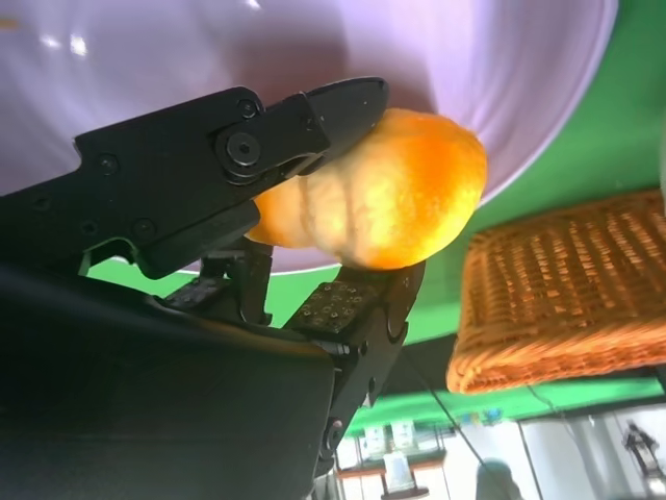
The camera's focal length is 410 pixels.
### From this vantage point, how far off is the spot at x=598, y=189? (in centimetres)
22.5 centimetres

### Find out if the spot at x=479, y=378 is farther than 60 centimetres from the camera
no

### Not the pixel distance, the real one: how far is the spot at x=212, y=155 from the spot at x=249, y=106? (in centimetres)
1.3 centimetres

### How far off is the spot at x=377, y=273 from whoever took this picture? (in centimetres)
11.8 centimetres

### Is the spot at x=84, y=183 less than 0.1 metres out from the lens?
yes

